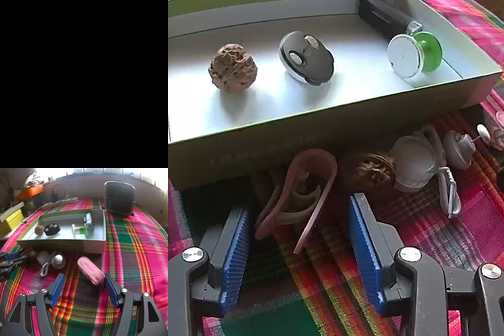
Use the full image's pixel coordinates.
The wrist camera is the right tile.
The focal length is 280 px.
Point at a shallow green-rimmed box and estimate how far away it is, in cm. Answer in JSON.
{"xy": [314, 139], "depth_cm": 13.5}
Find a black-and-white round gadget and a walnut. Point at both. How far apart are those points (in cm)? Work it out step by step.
Black-and-white round gadget: at (306, 58), depth: about 17.2 cm
Walnut: at (232, 67), depth: about 15.2 cm
Offset across the image: about 4.3 cm
Depth offset = 17.2 - 15.2 = 2.0 cm
Total distance = sqrt(offset across the image^2 + depth offset^2) = sqrt(4.3^2 + 2.0^2) = 4.7 cm
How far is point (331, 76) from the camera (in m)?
0.192
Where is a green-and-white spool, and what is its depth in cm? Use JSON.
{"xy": [414, 56], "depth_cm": 18.3}
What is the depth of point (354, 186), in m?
0.122
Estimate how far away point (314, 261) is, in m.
0.114
